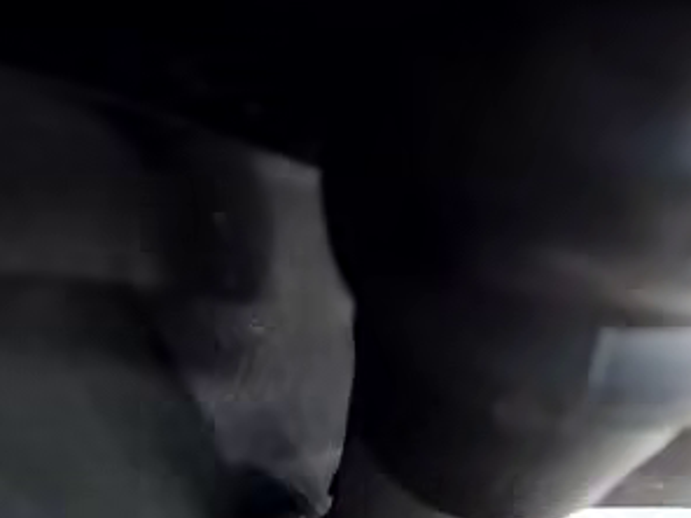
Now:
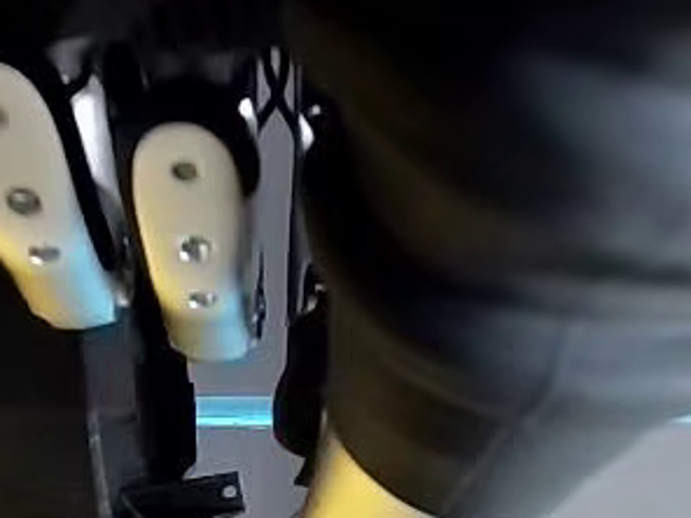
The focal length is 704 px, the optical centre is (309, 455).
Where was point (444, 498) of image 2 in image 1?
on the gripper
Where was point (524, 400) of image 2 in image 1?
on the gripper
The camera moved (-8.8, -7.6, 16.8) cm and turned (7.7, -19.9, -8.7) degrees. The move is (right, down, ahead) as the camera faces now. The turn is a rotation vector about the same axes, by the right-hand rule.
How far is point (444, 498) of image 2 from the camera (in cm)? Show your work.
In image 1: it moves with the camera, so can't triangulate
Depth by eye ~ 7.4 cm
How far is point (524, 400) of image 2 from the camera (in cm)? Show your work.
In image 1: it moves with the camera, so can't triangulate
Depth by eye ~ 6.2 cm
